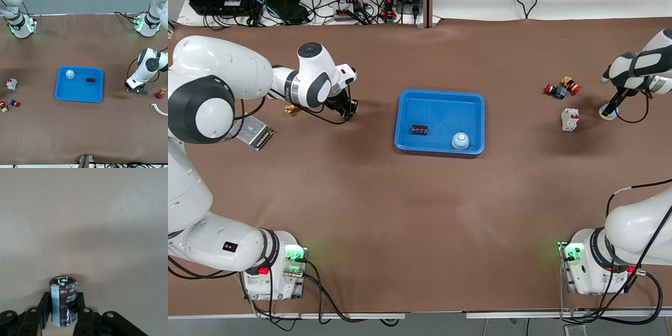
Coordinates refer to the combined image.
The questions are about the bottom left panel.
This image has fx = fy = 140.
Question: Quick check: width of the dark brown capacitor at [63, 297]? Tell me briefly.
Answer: Around 26mm, I'd say.

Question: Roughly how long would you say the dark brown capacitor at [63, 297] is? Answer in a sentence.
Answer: That's around 52mm.

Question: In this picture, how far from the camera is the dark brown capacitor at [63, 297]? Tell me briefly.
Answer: Roughly 134mm.

